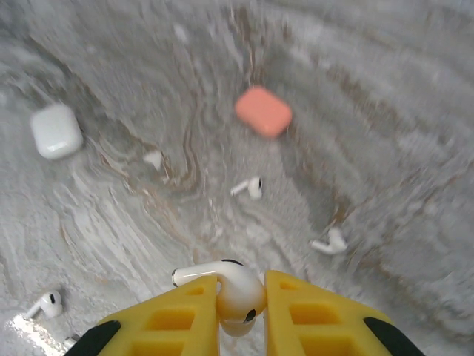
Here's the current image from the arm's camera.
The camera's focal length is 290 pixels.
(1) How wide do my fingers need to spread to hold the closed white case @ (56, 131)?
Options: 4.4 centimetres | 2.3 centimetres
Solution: 4.4 centimetres
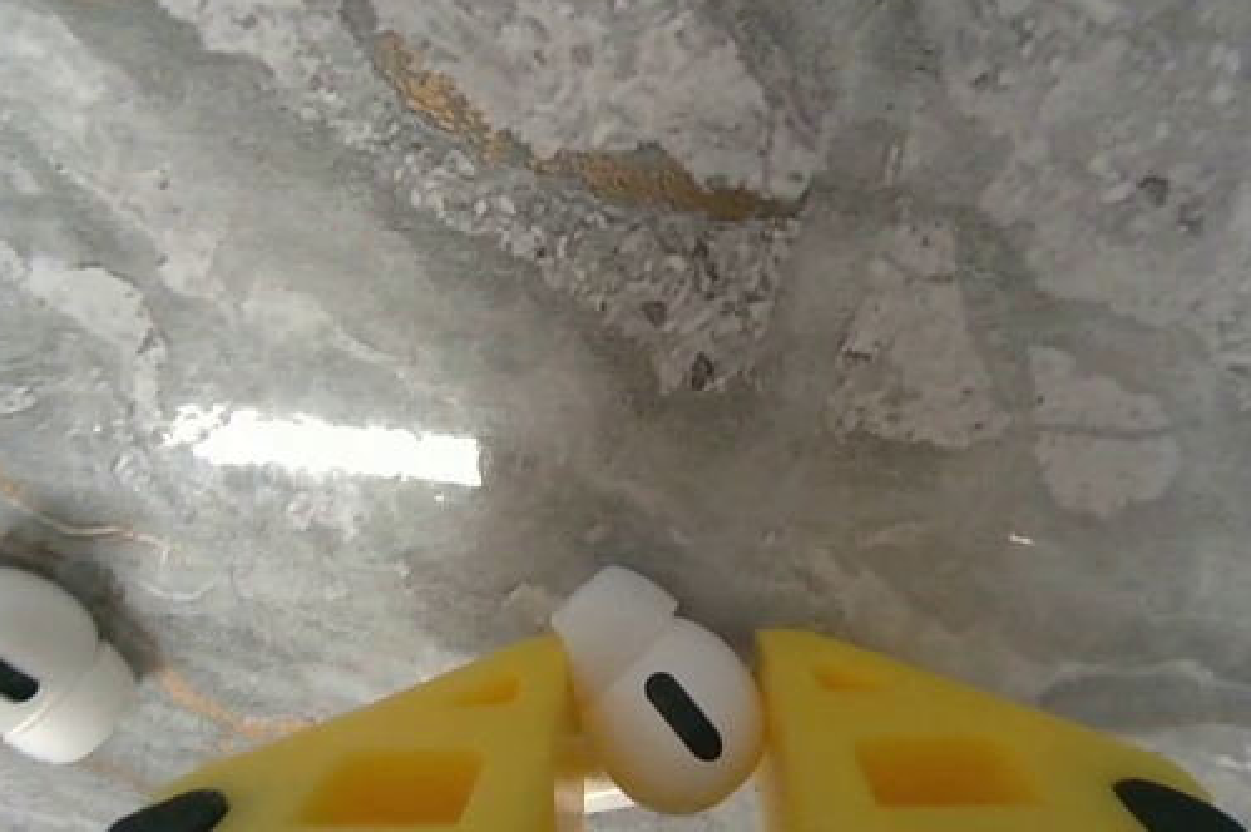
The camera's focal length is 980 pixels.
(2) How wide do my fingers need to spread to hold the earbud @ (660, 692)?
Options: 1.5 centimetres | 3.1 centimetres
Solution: 1.5 centimetres
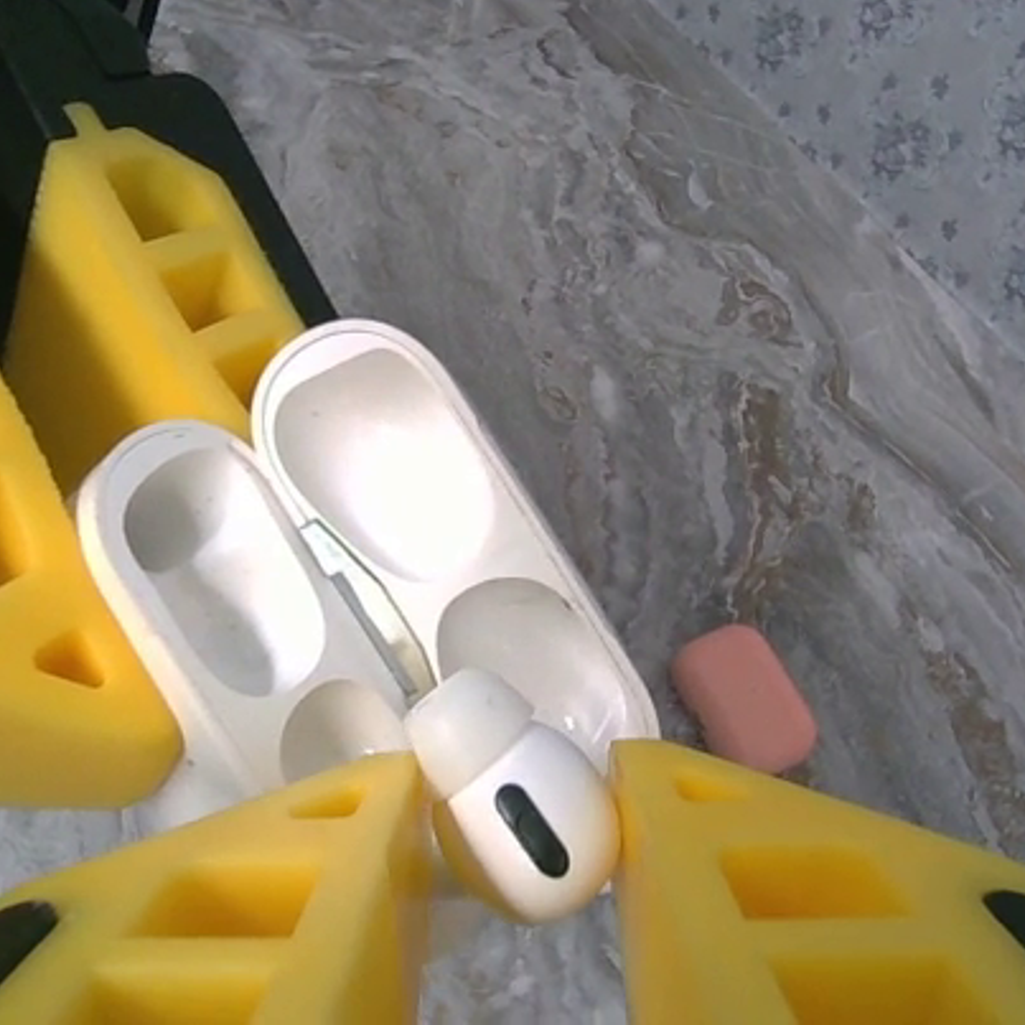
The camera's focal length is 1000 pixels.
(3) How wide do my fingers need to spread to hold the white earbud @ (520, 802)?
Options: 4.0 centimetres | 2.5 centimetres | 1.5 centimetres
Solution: 1.5 centimetres
